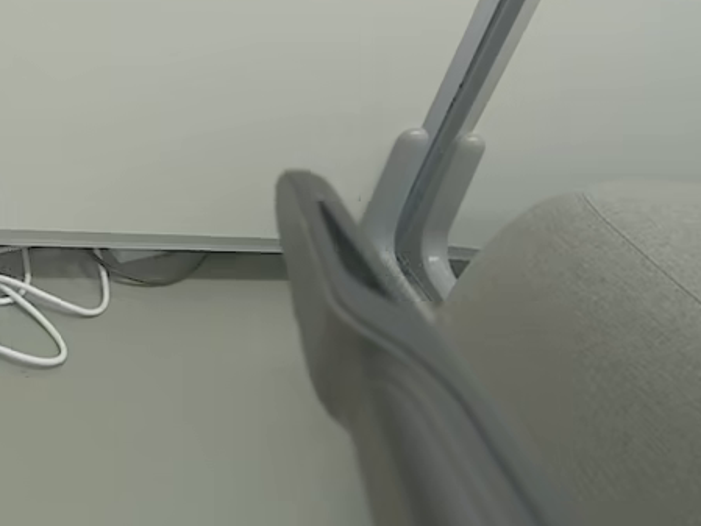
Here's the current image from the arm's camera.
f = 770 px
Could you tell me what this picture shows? A blurry grey gripper part reaches across the view near a rounded grey fabric-covered object, with a pale panel, a grey metal bar and some white cord behind it.
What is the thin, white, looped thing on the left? A cable or cord
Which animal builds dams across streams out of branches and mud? The beaver
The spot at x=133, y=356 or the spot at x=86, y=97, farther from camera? spot at x=133, y=356
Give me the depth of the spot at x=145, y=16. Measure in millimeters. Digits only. 649
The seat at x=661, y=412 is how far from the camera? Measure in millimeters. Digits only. 533
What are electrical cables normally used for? They carry power or data between devices.
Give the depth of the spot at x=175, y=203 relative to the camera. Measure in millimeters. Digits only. 806
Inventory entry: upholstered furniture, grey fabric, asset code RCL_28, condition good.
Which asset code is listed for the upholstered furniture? The asset code listed is RCL_28.
